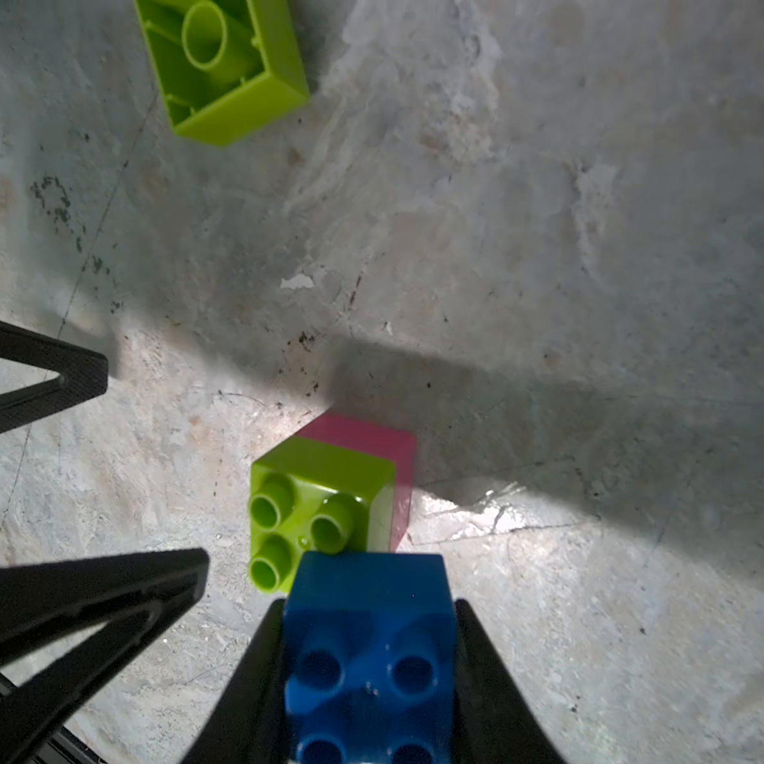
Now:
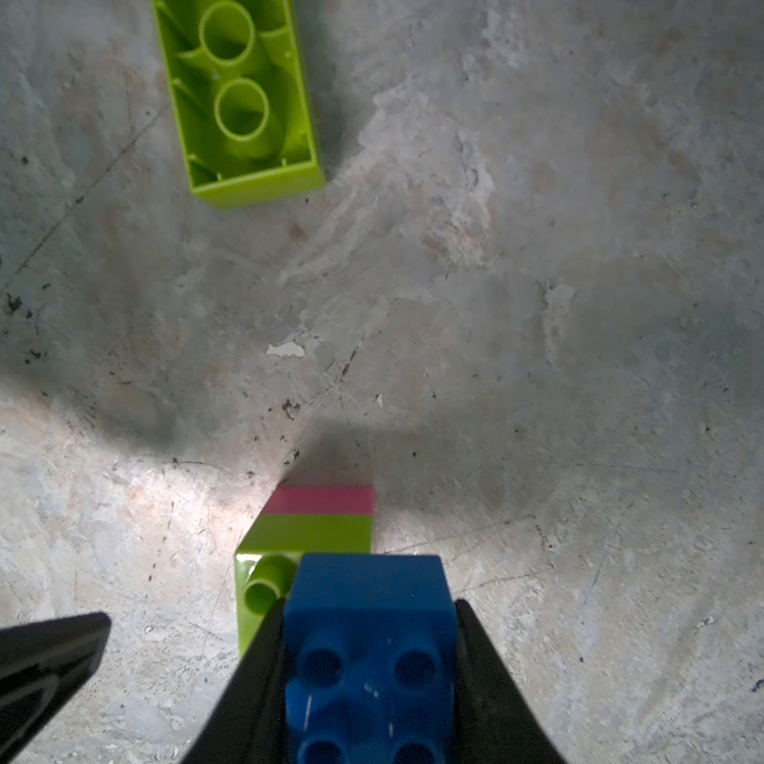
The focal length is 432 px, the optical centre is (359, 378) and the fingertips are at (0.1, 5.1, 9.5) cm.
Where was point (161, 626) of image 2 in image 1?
[227, 535]
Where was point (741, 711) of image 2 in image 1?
out of view
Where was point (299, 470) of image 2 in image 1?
[320, 401]
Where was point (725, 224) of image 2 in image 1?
out of view
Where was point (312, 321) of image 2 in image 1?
[317, 250]
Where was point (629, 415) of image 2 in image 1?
[705, 331]
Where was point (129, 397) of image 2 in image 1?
[181, 337]
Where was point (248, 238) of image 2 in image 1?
[253, 173]
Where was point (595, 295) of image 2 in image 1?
[650, 171]
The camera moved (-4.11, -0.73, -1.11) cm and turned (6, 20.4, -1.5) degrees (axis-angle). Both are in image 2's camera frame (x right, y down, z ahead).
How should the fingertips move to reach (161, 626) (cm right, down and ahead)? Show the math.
Same point in image 1: (227, 535)
Lens distortion: small
With the camera's turn undone = (227, 535) rotated by (-6, -20.4, 1.5) degrees = (9, 623)
Parallax in x = 9 - 161 = -152 px
Pixels from centre = 9 - 359 = -350 px
Depth = (focal length * move right - pixels from centre * move ahead) / parallax = (432 * (-4.11) - (-350) * (-1.11)) / (-152) = (-1775.52 - 388.5) / (-152) = -2164.02 / (-152) = 14.2 cm
Right of the camera ~ -6.6 cm
Down from the camera ~ 7.6 cm
Offset = (right, down, depth) - fingertips = (-6.6, 7.6, 14.2) - (0.1, 5.1, 9.5) = (-6.7, 2.5, 4.7) cm
Between the fingers? no
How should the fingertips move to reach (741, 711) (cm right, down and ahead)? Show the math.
Same point in image 1: out of view, so can't triangulate
Depth ~ 14.0 cm
Right of the camera ~ 12.4 cm
Down from the camera ~ 10.1 cm
Offset = (right, down, depth) - fingertips = (12.4, 10.1, 14.0) - (0.1, 5.1, 9.5) = (12.3, 5.0, 4.5) cm
Between the fingers? no
